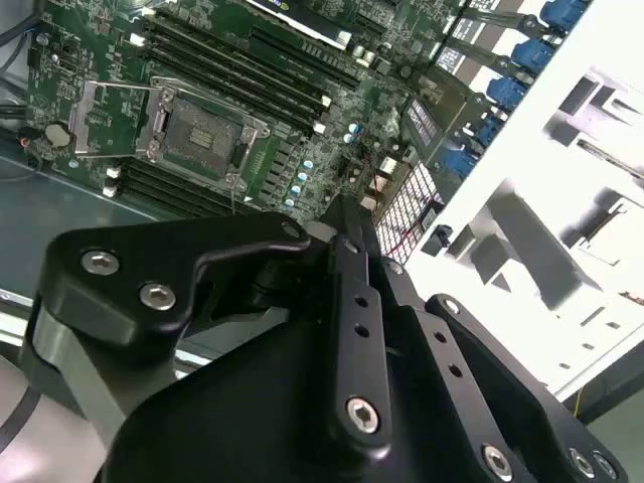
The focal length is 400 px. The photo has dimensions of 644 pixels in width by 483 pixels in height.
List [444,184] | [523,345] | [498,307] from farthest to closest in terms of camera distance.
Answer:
1. [523,345]
2. [498,307]
3. [444,184]

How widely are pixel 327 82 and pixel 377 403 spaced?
0.291 m

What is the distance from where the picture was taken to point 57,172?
14.36 inches

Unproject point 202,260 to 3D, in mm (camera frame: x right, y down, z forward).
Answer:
(-25, 4, 85)

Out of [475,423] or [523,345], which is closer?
[475,423]

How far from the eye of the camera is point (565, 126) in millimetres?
335

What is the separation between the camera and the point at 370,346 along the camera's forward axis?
0.079 metres

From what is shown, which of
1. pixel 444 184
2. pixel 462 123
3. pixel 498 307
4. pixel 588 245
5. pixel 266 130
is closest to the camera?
pixel 462 123

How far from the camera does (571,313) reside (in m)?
0.267

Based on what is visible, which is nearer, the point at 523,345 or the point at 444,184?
the point at 444,184

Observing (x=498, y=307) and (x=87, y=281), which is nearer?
(x=87, y=281)

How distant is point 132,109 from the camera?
332 millimetres

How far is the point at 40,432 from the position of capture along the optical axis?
0.390 m

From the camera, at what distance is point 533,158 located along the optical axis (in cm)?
35.5

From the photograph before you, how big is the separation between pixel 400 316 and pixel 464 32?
0.882 feet

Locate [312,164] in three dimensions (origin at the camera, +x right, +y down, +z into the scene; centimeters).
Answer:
(-0.7, -6.6, 35.2)

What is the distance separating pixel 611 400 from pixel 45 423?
86.41 inches

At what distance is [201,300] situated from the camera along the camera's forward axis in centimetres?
9.3

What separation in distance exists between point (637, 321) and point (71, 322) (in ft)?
1.886

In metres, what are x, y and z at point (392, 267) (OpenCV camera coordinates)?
(0.023, 0.009, 0.127)

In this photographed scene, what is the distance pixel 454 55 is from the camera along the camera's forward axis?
30.0 centimetres

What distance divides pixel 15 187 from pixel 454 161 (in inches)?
13.66

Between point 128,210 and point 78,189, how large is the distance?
0.155 ft
